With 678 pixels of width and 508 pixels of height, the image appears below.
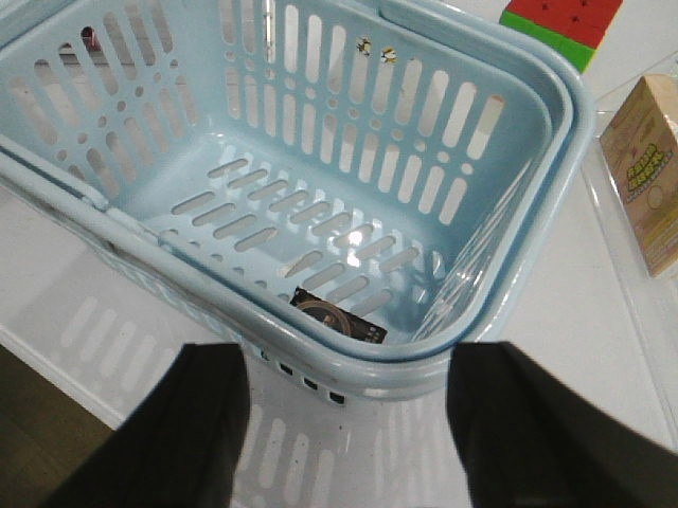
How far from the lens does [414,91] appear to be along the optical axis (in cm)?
36.4

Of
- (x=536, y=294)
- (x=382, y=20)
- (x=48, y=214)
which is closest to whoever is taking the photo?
(x=48, y=214)

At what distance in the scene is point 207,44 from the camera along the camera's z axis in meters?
0.413

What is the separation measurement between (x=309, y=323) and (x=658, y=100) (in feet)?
1.272

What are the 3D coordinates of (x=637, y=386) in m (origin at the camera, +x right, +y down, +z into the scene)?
(0.224, 0.108, 0.391)

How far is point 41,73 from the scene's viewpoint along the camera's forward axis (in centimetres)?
31.7

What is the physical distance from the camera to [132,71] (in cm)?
37.7

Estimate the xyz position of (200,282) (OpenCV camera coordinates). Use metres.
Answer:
(-0.054, 0.016, 0.208)

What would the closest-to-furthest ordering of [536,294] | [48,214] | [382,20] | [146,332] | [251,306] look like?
[251,306], [48,214], [382,20], [146,332], [536,294]

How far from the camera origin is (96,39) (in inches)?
13.49

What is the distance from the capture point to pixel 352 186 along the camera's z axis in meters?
0.451

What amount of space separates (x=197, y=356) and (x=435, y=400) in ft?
0.993

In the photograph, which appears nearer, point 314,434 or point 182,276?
point 182,276

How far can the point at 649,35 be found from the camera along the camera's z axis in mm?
617

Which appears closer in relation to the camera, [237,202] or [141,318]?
[141,318]

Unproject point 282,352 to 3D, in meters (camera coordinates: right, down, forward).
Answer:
(-0.021, 0.043, 0.202)

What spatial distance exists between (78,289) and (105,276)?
0.068 feet

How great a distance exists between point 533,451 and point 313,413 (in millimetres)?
301

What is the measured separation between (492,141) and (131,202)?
28.8cm

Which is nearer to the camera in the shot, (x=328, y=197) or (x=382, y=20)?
(x=382, y=20)

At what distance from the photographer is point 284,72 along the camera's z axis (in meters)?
0.399

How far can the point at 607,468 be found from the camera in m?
0.069

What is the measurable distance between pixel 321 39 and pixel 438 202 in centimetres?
15.0
